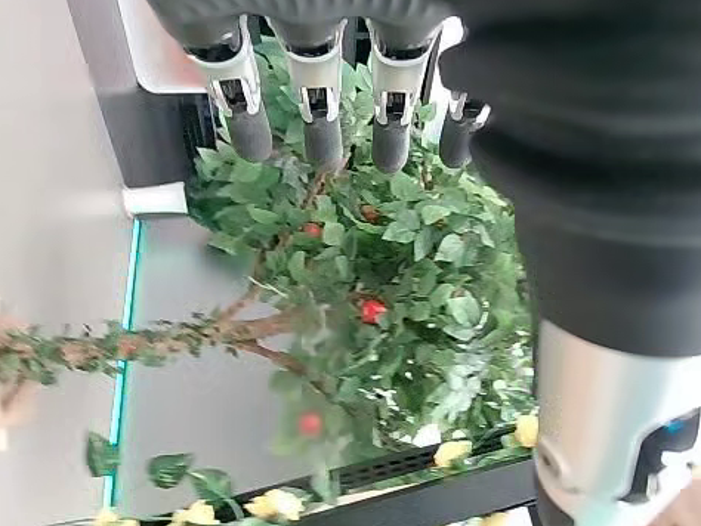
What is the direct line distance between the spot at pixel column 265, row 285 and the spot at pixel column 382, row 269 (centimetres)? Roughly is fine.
27 centimetres.

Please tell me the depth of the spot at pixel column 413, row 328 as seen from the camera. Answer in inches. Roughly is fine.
31 inches.

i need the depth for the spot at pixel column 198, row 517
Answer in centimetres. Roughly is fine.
18 centimetres.

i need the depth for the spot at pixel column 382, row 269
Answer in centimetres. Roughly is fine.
81 centimetres.

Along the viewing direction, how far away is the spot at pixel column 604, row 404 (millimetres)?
64 millimetres.

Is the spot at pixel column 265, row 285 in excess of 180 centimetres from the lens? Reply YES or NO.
NO.

